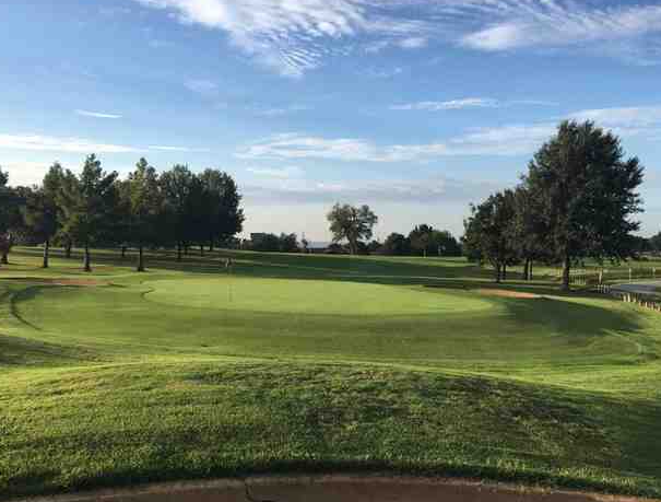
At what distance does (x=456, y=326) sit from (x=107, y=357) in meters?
12.0

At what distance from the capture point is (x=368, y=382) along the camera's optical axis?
28.7 ft

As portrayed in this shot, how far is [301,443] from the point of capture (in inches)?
253

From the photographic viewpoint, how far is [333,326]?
62.6 ft

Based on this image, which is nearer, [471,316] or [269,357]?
[269,357]

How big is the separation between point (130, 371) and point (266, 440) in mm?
3610

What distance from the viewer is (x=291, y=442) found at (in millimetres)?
6419

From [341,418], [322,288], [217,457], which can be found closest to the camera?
[217,457]

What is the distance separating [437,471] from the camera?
612 cm

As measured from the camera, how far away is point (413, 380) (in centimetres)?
915

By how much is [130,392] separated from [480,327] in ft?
48.8

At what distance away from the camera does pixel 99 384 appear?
26.9 ft

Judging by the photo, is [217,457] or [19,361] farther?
[19,361]

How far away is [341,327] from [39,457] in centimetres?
1371

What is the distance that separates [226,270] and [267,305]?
41.0 metres

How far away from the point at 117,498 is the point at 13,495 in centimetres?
94

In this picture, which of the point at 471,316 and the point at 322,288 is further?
the point at 322,288

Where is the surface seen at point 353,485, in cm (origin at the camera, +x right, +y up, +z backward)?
(24, -242, -579)

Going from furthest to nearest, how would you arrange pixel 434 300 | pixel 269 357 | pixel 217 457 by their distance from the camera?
pixel 434 300 > pixel 269 357 > pixel 217 457

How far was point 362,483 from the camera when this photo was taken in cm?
582

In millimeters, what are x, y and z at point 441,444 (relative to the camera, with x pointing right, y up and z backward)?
(1326, -2304, -6673)

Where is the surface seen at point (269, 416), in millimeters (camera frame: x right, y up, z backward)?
(-776, -2092, -7071)

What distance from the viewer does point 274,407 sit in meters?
7.37
